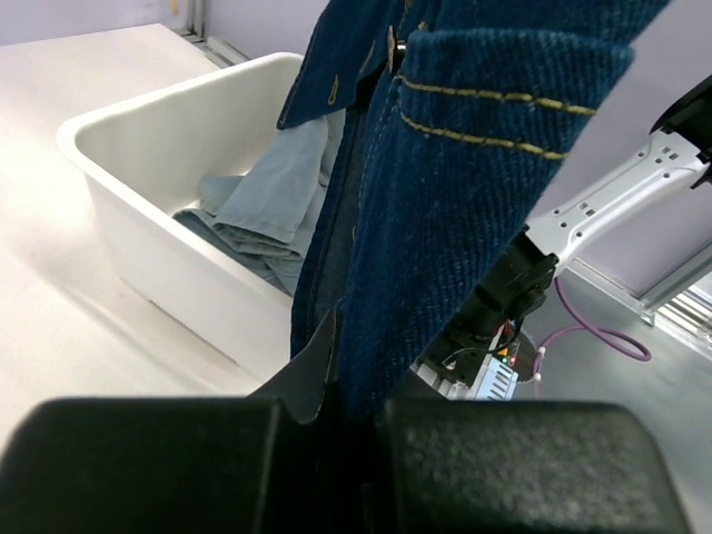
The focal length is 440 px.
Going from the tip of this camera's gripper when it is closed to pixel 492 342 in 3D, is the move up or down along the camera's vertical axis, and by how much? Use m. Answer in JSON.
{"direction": "down", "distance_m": 0.072}

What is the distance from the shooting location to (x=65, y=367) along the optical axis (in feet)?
1.245

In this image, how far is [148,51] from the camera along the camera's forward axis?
778mm

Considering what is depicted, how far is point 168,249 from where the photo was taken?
329mm

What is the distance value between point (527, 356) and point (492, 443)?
591mm

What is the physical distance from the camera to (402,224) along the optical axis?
7.9 centimetres

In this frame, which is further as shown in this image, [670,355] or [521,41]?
[670,355]

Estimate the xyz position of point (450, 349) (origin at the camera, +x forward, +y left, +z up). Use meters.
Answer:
(0.522, -0.111, -0.095)

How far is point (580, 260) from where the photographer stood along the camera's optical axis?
0.759 metres

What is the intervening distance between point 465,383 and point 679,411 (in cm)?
34.4

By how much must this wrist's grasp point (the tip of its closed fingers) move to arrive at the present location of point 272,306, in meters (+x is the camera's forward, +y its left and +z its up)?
(0.155, 0.058, -0.005)

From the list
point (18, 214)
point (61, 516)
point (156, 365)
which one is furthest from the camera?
point (18, 214)

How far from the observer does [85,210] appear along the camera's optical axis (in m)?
0.499

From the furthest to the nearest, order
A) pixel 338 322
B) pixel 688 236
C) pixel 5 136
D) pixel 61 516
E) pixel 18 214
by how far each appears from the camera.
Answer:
pixel 688 236
pixel 5 136
pixel 18 214
pixel 338 322
pixel 61 516

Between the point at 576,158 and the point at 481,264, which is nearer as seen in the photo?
the point at 481,264

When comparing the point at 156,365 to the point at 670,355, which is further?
the point at 670,355

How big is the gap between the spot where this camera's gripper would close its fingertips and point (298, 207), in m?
0.300

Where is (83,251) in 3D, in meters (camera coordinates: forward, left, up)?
(0.462, 0.294, 0.021)

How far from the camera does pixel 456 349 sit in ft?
1.723

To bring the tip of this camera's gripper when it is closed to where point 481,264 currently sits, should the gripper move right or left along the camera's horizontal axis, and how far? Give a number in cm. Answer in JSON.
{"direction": "right", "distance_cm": 2.2}

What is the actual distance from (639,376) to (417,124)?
0.695 meters

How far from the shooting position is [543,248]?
456 millimetres

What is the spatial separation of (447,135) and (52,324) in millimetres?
452

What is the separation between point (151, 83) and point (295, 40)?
27.5cm

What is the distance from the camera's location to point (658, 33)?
1.842ft

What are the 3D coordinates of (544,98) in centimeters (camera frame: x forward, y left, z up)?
(6.1, -2.6, 2.4)

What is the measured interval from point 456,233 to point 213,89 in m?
0.461
